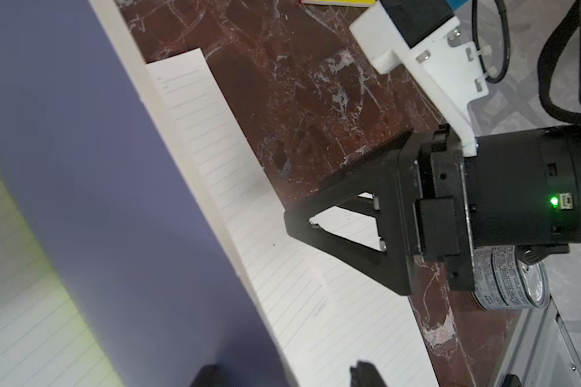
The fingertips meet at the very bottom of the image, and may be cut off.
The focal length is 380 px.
Is the target, the can, left or right of where the fingers are?

right

So how far away from us is the can in this picture? (in inches)

16.6

